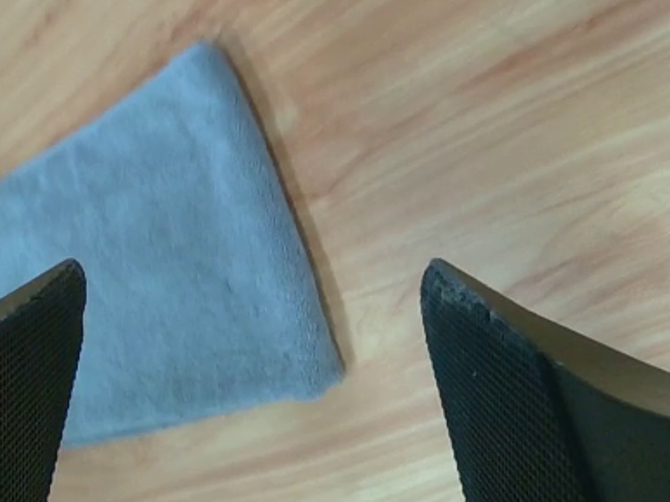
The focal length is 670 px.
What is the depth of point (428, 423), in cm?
33.8
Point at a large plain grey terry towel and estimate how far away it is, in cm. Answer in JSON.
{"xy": [160, 194], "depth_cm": 39.2}
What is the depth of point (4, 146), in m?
0.487
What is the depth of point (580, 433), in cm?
7.8
